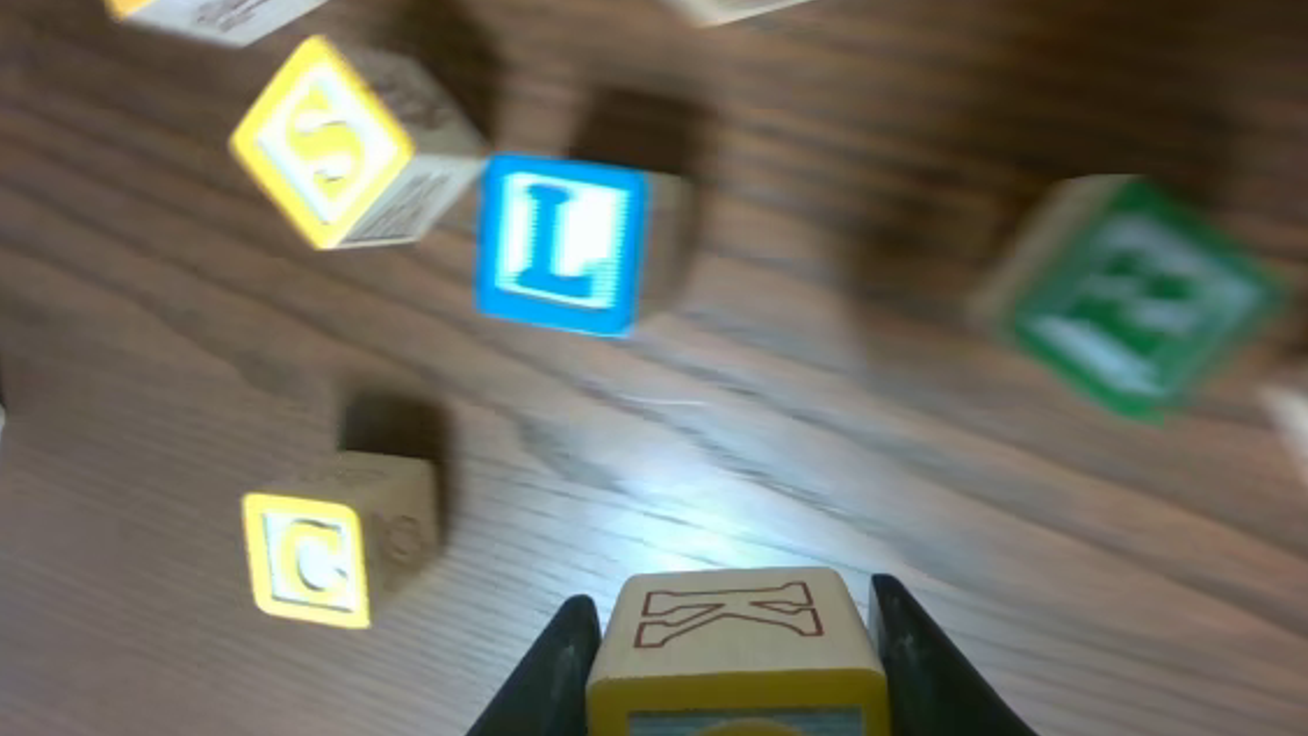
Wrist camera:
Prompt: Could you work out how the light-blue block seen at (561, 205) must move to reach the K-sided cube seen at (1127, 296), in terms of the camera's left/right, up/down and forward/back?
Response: right by 92 mm, then down by 18 mm, then back by 18 mm

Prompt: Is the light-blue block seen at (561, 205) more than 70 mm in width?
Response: no

